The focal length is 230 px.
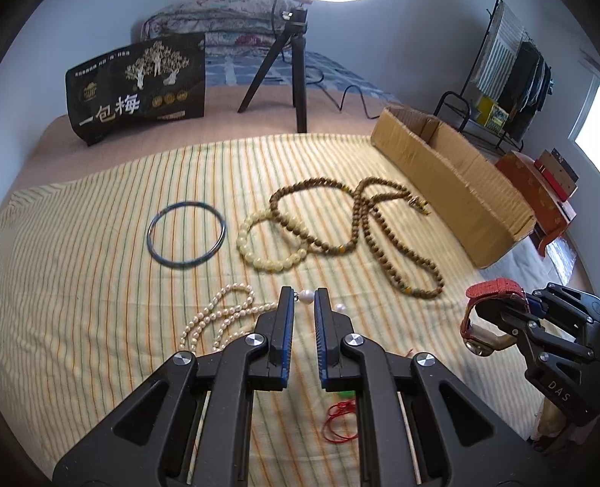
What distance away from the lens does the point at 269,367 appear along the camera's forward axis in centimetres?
7.2

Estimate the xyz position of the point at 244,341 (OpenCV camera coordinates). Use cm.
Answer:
(-2.0, 3.6, 7.9)

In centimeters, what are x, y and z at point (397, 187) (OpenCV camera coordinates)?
(11.9, -6.7, 26.2)

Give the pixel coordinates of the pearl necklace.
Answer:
[221,314]

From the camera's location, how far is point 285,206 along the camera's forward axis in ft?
0.71

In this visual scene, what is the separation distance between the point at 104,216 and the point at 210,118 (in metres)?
0.23

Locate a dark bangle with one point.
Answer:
[187,235]

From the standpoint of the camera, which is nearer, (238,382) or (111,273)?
(238,382)

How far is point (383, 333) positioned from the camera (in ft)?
0.52

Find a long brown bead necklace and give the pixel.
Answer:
(365, 222)

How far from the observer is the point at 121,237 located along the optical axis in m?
0.16

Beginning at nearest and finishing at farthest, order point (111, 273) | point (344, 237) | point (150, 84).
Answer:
point (111, 273) < point (344, 237) < point (150, 84)

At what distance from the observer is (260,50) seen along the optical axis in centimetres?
77.7

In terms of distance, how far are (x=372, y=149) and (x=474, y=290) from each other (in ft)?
0.85

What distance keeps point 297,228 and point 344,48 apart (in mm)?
1706

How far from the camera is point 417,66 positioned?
1.32 meters

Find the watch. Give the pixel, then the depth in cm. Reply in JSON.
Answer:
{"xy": [494, 286], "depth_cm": 11.7}

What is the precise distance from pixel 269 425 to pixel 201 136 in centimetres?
32.5

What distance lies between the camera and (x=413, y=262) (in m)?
0.20

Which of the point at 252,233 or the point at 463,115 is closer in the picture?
the point at 252,233

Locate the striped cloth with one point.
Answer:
(93,299)

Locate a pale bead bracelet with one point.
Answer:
(264, 257)

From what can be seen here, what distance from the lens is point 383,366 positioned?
6.6cm
